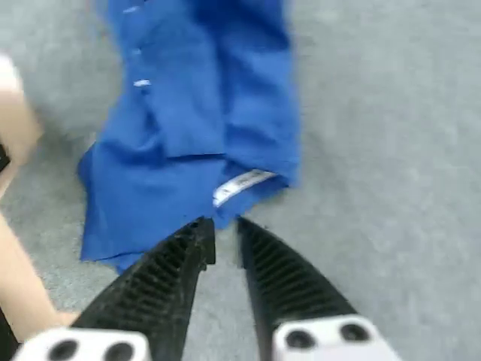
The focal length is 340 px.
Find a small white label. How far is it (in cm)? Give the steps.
Position in the image: (244, 184)
Endpoints: (213, 199), (264, 171)
Apparent size = √((264 - 213)² + (199 - 171)²) = 58 px
Physical size ≈ 4.9 cm
Distance = focal length × physical size / apparent size = 340 × 4.9 / 58 = 28.7 cm
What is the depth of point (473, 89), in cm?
31.6
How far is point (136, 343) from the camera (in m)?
0.073
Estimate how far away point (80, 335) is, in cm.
7.3
